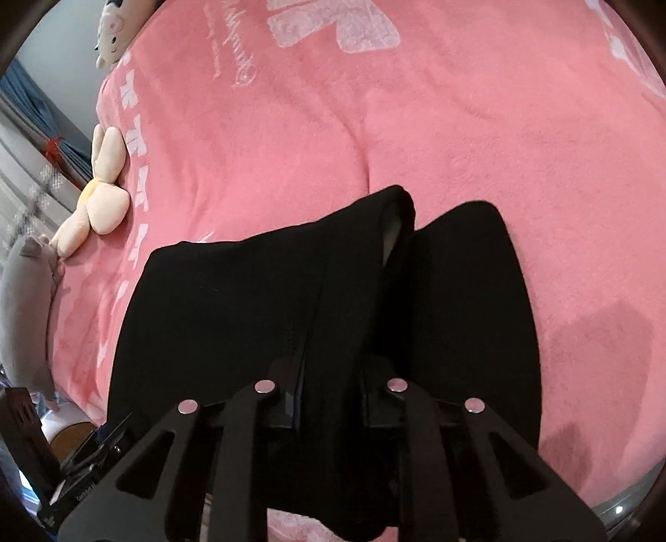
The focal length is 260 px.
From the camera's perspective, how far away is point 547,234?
4.44 inches

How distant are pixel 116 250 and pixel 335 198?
2.214ft

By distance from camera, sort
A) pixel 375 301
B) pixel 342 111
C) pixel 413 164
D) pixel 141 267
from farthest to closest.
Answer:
pixel 141 267
pixel 342 111
pixel 413 164
pixel 375 301

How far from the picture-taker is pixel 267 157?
351 mm

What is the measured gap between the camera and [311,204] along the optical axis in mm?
268

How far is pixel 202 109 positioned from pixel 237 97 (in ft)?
0.281

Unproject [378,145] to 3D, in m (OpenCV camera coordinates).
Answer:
(0.054, -0.144, 0.262)

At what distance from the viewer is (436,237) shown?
158 mm

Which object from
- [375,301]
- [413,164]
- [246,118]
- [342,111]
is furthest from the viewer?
[246,118]

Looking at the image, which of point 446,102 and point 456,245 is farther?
point 446,102

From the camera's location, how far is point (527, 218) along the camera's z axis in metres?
0.125

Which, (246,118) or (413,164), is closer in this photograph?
(413,164)

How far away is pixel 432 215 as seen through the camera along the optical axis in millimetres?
174

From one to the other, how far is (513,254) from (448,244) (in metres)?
0.043

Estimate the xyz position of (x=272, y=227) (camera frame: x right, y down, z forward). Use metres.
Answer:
(-0.063, -0.049, 0.271)

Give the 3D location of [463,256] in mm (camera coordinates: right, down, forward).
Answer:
(81, -9, 141)

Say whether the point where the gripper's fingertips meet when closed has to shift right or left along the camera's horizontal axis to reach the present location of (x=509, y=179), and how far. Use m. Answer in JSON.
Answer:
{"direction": "right", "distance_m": 0.128}

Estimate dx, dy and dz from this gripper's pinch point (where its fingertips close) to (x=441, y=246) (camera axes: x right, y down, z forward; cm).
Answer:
(7.0, -5.3, 2.3)

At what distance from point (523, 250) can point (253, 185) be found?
0.336m

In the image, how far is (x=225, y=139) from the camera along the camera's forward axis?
382 mm

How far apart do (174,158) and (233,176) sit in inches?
8.19

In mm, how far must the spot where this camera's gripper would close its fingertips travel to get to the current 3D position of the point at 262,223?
195

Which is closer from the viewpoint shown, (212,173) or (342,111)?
(342,111)

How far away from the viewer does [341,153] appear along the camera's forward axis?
29.3cm

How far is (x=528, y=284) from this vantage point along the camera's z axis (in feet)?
0.366

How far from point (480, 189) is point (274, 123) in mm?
327
